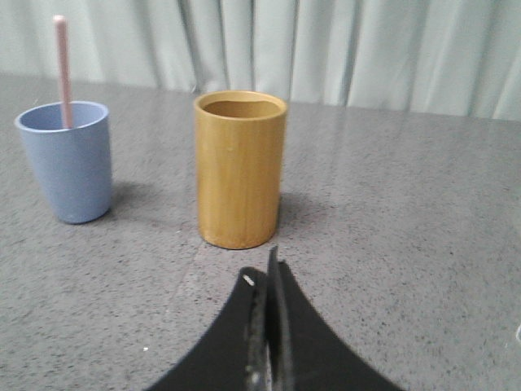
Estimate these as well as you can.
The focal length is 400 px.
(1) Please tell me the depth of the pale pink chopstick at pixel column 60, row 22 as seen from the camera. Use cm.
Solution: The depth is 26.8 cm.
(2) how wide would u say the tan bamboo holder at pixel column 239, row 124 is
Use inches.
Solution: Best guess: 3.0 in.
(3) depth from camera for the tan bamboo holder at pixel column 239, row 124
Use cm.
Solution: Somewhere near 31.7 cm.
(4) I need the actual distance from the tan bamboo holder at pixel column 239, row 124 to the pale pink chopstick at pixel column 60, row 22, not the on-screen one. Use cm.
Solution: ~13.9 cm
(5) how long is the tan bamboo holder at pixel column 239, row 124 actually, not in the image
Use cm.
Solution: 14.9 cm or so.
